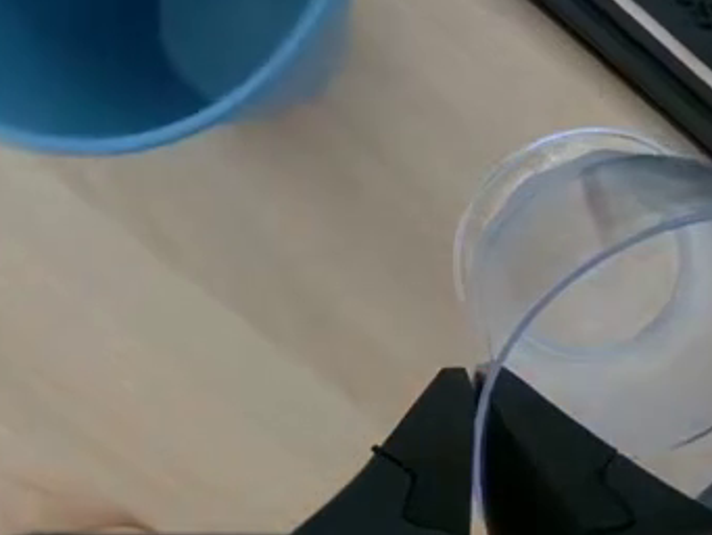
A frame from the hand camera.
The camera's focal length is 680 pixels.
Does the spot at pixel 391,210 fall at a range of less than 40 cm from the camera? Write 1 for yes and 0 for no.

1

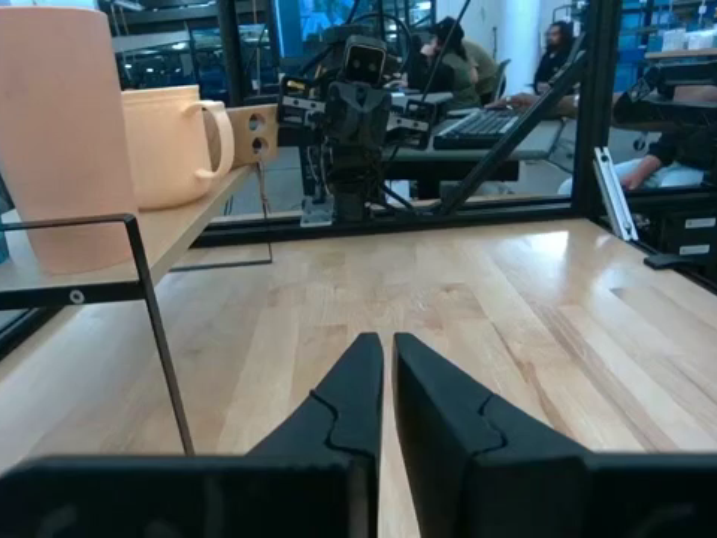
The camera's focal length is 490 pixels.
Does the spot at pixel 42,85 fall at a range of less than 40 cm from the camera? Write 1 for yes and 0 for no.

1

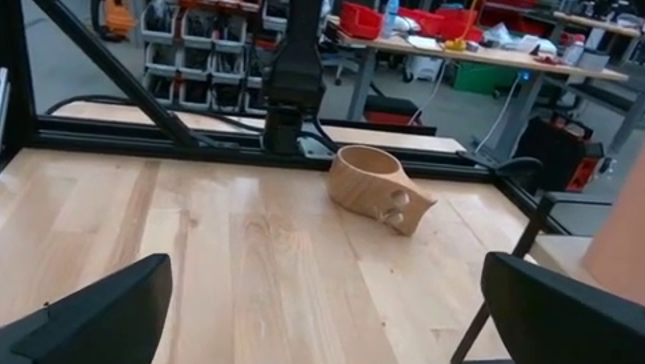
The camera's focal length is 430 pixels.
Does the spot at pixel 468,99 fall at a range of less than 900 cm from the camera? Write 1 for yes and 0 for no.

1

